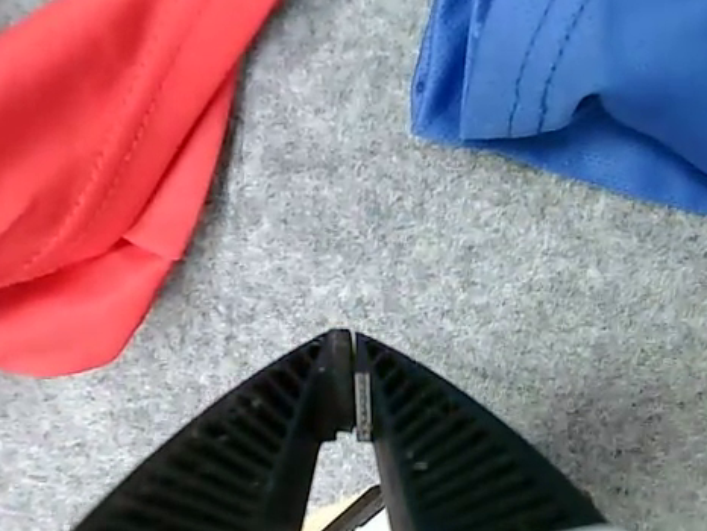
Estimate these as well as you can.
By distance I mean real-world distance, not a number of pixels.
The estimated distance from the point at (434, 404) to the point at (691, 430) is 133 mm.
Measured from the camera, the farther of the point at (160, 72) and the point at (434, 404) is the point at (160, 72).
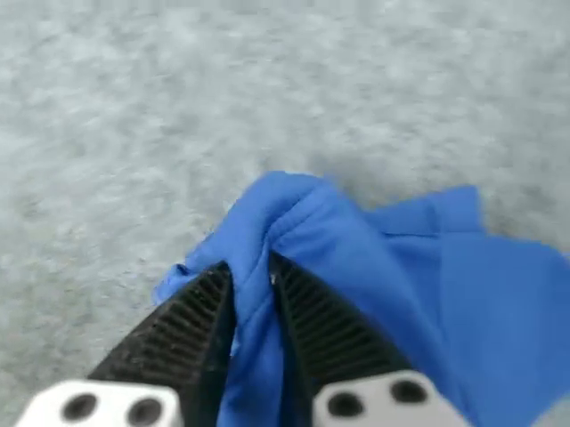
The estimated distance from the point at (451, 191) to the point at (466, 145) is 18 mm.
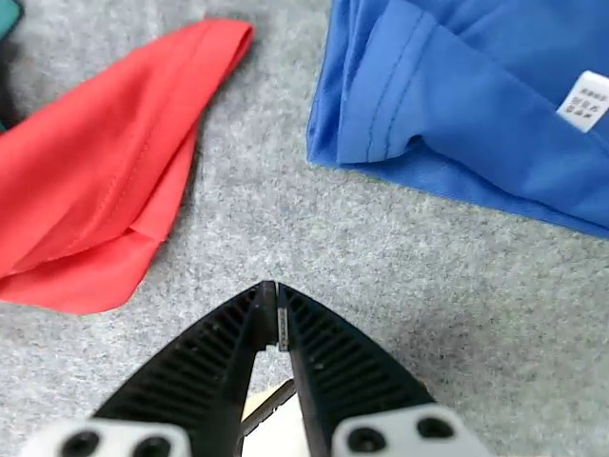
The estimated distance from the point at (492, 88) to the point at (437, 296) is 96 mm.
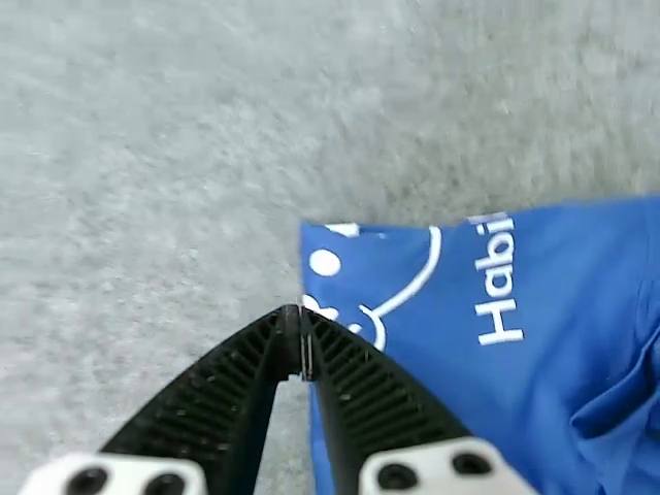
The estimated distance from the point at (548, 433) to the point at (341, 34) is 199 mm.
